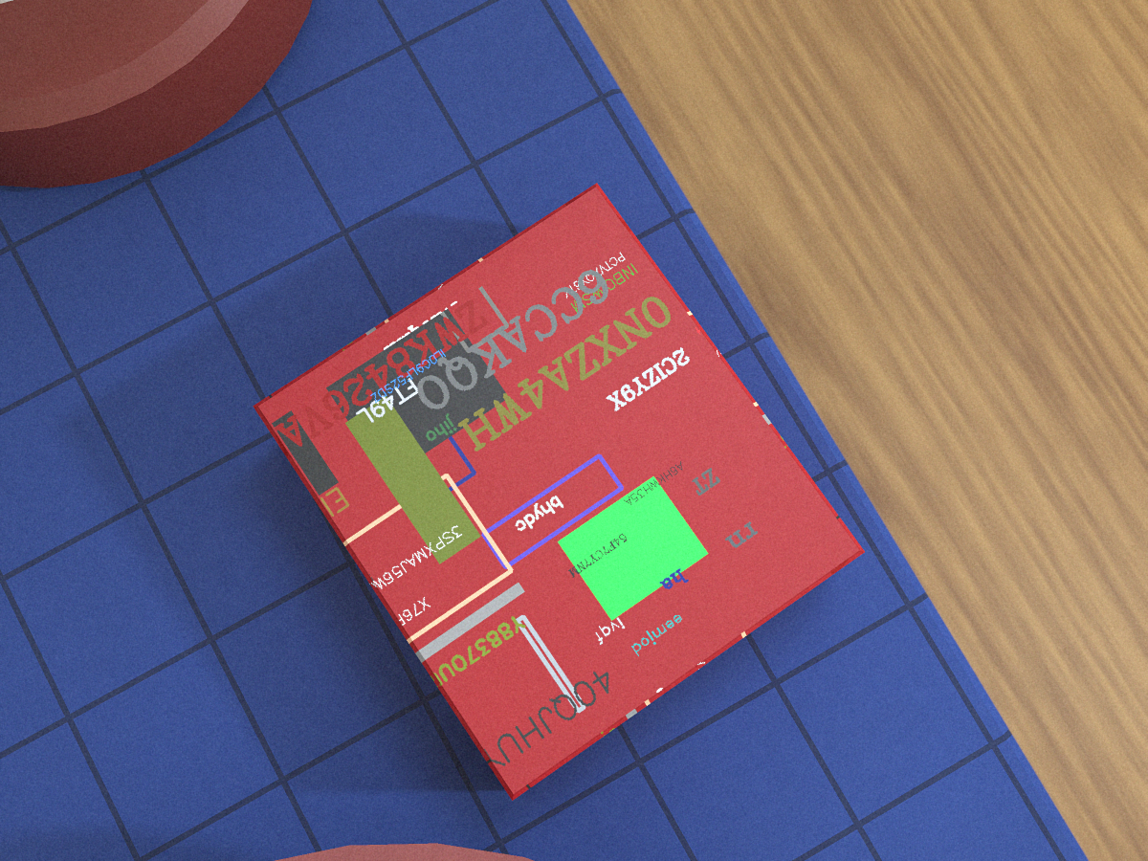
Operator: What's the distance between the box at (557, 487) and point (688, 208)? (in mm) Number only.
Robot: 73
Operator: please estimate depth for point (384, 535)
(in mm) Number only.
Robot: 238
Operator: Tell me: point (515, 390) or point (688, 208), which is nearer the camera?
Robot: point (515, 390)
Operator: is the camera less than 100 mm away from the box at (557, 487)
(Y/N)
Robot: N.
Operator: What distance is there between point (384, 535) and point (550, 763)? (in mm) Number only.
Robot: 48
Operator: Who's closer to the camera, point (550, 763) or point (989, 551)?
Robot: point (550, 763)
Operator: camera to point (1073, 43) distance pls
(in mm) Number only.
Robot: 1019
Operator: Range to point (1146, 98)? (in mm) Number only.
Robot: 1011
